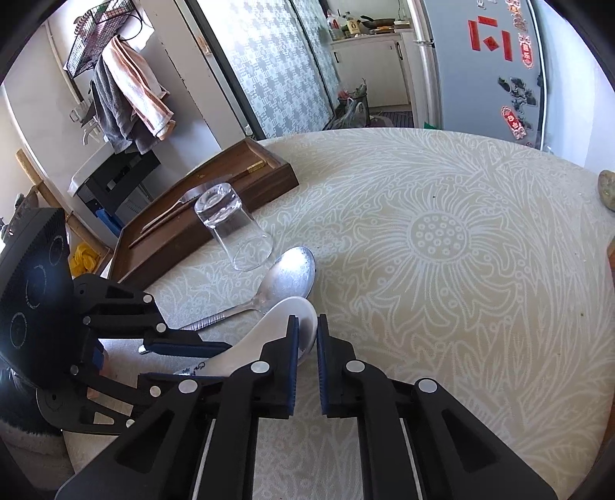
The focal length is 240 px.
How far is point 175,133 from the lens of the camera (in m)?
0.651

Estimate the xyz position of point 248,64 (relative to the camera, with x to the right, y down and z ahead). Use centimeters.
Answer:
(-24.6, -82.6, 72.4)

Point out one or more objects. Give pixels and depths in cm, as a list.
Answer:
- round kitchen table [442, 308]: 11.9 cm
- wooden tray [221, 168]: 33.0 cm

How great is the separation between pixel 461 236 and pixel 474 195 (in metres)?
0.053

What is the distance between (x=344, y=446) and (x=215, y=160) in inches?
15.21

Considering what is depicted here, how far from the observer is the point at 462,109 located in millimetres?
477

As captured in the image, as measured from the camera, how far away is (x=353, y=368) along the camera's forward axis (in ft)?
0.252

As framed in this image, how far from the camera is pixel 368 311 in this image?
13.5cm

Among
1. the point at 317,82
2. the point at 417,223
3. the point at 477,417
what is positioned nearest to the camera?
the point at 477,417

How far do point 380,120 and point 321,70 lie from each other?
23.50 inches

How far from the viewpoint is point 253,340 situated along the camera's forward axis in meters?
0.133

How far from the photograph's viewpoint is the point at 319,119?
4.379 feet

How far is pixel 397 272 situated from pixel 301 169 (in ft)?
0.594

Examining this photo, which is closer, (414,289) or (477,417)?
(477,417)

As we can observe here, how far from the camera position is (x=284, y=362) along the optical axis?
84 millimetres

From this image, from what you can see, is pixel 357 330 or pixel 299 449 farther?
pixel 357 330

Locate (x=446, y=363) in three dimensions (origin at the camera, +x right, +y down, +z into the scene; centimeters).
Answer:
(7.3, 5.4, 10.0)

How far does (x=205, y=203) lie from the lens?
6.08 inches
